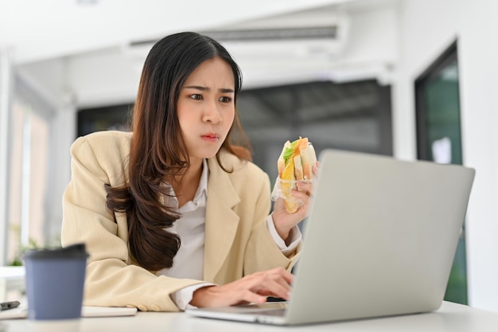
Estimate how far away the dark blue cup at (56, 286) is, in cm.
87.4
